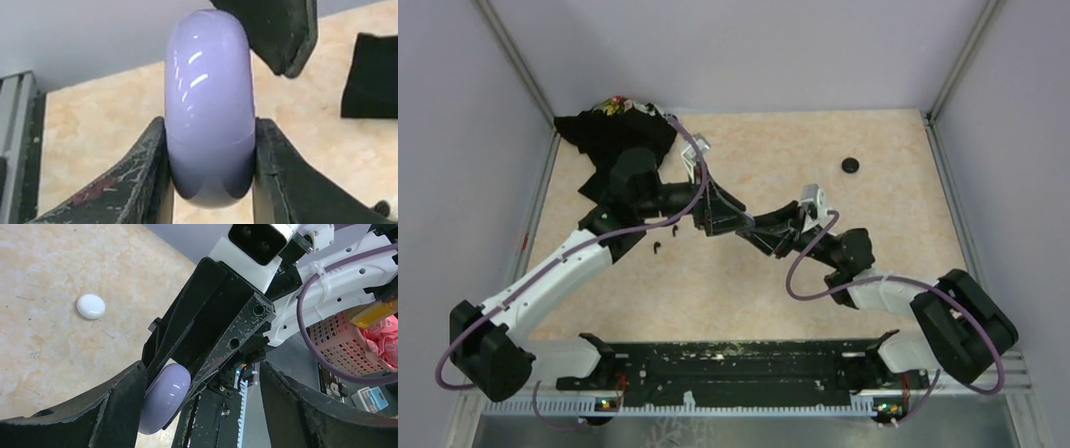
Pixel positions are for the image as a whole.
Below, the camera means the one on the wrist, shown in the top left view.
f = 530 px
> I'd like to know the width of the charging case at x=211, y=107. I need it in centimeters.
About 2.0 centimeters
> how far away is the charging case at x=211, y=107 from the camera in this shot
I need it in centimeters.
About 11.4 centimeters
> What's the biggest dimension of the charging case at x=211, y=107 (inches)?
About 1.8 inches
